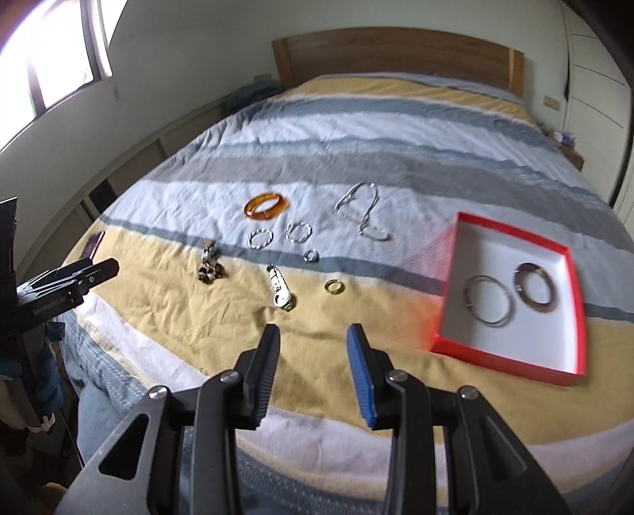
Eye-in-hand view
Q1. Let me know the depth of pixel column 435, row 90.
(A) 21.6 inches
(B) 37.7 inches
(C) 65.8 inches
(D) 12.3 inches
A1. (B)

Q2. Let me know the depth of pixel column 304, row 445.
(A) 6.8 inches
(B) 9.8 inches
A2. (A)

Q3. Let me know the depth of pixel column 130, row 210.
(A) 14.1 inches
(B) 20.7 inches
A3. (B)

Q4. Let me know the depth of pixel column 183, row 373.
(A) 4.7 inches
(B) 9.3 inches
(C) 2.4 inches
(D) 18.5 inches
A4. (B)

